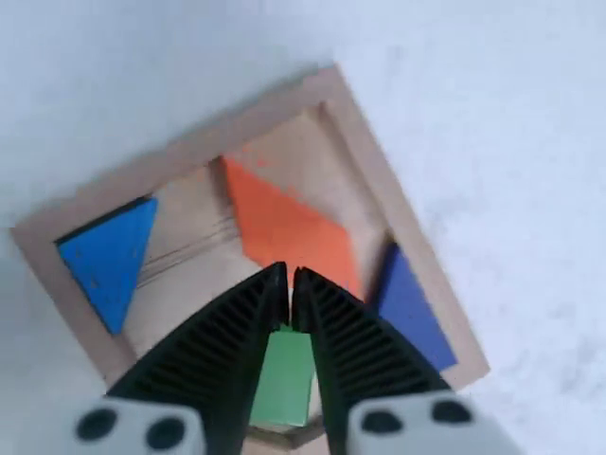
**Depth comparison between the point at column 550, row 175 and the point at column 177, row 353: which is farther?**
point at column 550, row 175

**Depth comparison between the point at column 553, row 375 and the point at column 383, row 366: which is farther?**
point at column 553, row 375

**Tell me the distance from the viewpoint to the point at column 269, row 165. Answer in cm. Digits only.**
14.6

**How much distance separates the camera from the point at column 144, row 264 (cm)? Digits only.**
14.7

